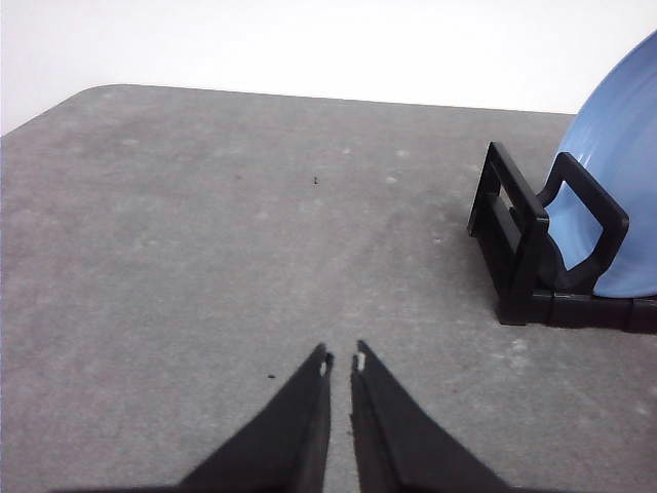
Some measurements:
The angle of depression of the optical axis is 34 deg.
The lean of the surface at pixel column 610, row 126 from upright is 28 deg.
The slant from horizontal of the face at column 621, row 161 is 66 deg.
